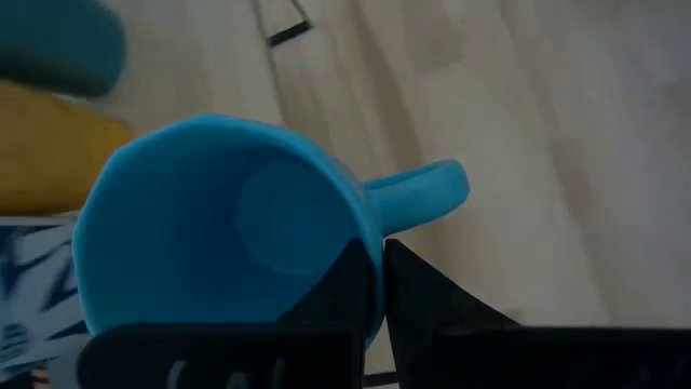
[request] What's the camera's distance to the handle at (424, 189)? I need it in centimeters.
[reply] I'd say 11.1 cm.
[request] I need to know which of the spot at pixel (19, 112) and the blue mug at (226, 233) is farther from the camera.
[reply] The spot at pixel (19, 112), I'd say.
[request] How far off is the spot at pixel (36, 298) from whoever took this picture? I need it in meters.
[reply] It's 0.163 m away.
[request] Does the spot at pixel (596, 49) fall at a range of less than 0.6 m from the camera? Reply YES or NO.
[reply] YES.
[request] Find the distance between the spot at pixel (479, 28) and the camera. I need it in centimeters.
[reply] It's 33.7 cm away.
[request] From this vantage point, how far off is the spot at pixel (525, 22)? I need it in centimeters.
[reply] Around 32.6 cm.
